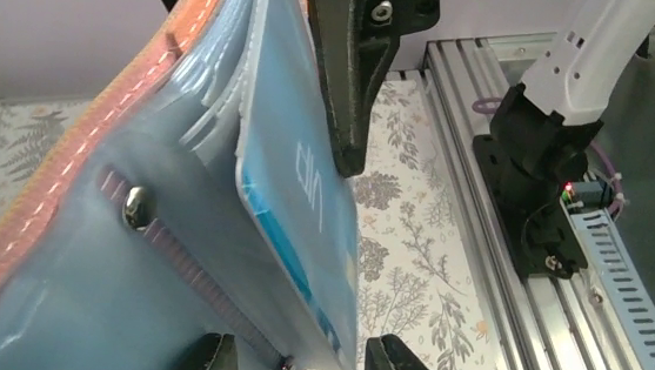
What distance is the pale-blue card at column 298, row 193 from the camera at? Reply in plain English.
0.091 m or so.

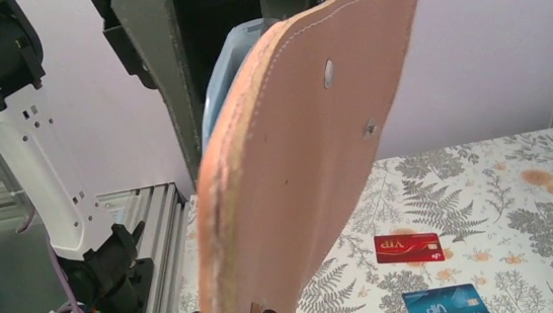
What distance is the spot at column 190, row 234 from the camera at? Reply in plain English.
0.699 m or so.

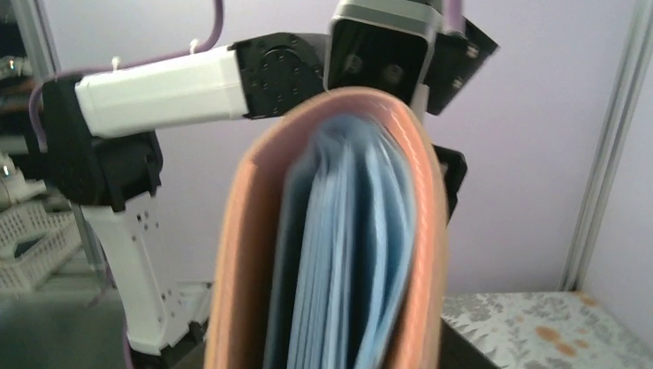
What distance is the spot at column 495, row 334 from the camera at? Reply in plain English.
0.678 m or so.

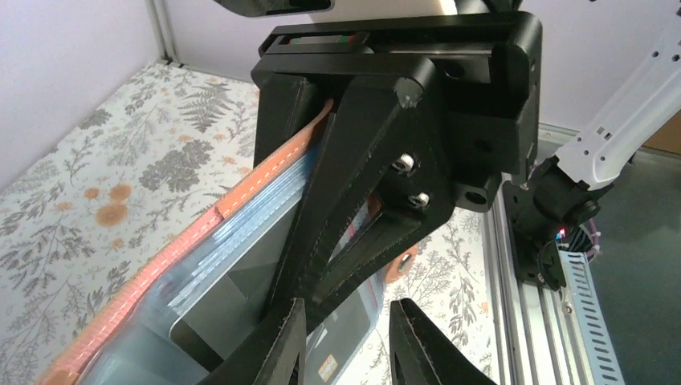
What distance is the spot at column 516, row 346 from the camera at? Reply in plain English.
0.443 m or so.

